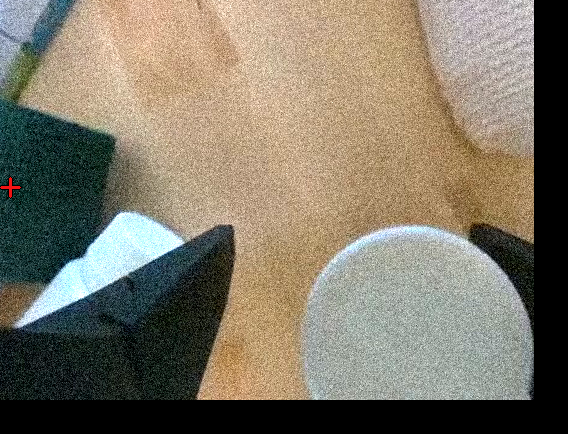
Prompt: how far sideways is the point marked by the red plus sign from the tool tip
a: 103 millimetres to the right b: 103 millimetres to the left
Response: b: 103 millimetres to the left

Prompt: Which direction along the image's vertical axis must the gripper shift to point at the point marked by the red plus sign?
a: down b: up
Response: b: up

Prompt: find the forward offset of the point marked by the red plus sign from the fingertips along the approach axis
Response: 11 millimetres

